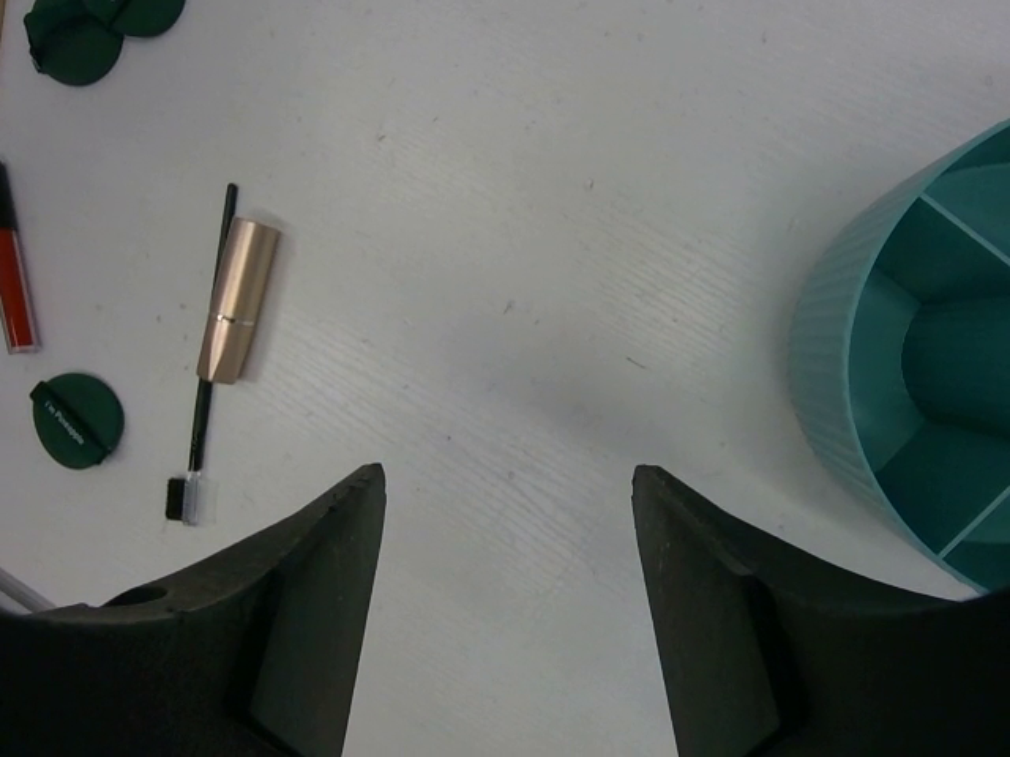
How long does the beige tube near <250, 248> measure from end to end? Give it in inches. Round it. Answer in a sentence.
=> The true length of the beige tube near <250, 248>, not its pixel size, is 3 inches.
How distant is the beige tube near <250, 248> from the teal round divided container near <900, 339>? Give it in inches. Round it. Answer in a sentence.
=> A string stretched from the teal round divided container near <900, 339> to the beige tube near <250, 248> would measure 11 inches.
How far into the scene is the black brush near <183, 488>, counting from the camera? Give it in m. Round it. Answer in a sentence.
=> From the viewpoint of this photo, the black brush near <183, 488> is 0.31 metres away.
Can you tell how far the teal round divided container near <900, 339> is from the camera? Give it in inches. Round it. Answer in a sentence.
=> The camera sees the teal round divided container near <900, 339> at a depth of 9 inches.
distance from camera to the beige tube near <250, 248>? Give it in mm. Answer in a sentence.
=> The estimated depth of the beige tube near <250, 248> from the camera is 289 millimetres.
